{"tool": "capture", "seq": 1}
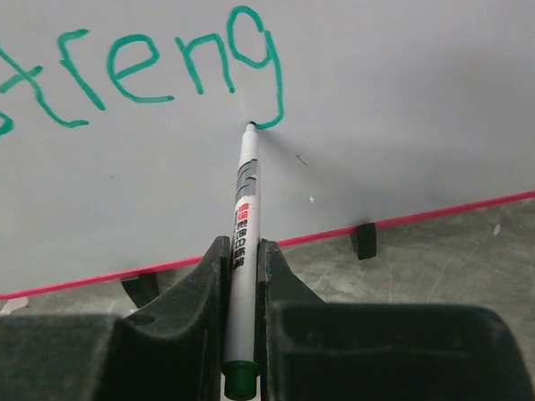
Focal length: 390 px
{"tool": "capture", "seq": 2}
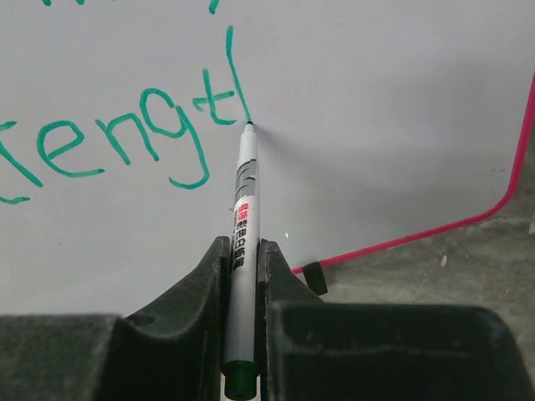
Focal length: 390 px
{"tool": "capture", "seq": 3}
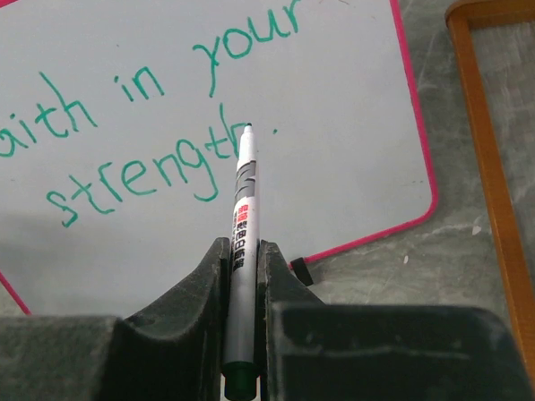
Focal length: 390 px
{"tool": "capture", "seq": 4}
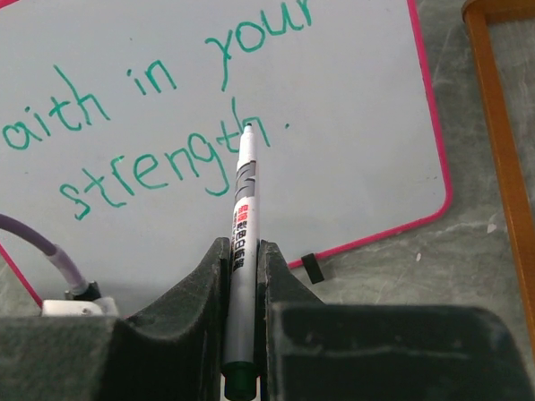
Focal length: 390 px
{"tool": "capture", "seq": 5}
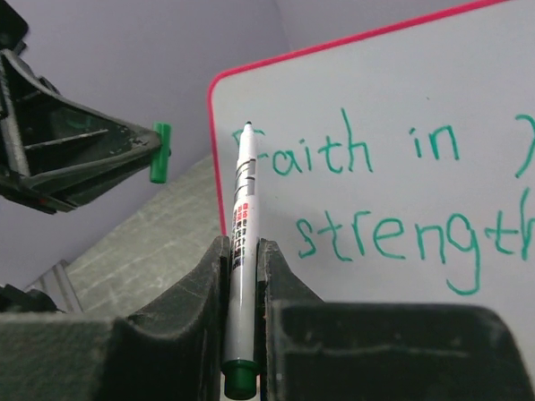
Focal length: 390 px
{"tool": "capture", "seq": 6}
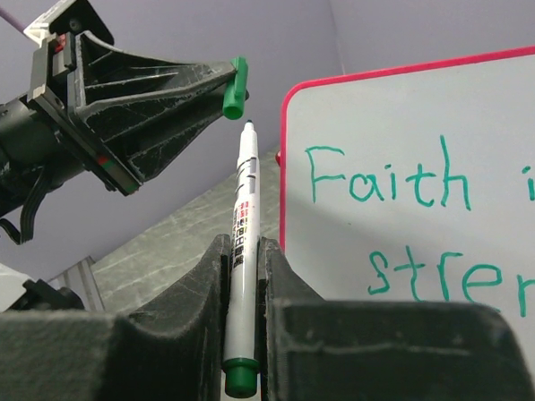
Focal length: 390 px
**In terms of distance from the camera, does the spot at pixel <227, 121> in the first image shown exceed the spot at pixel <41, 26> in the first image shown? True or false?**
True

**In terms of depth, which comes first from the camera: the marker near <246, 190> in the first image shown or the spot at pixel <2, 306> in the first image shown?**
The marker near <246, 190> in the first image shown

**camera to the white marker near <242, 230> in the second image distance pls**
13.9 cm

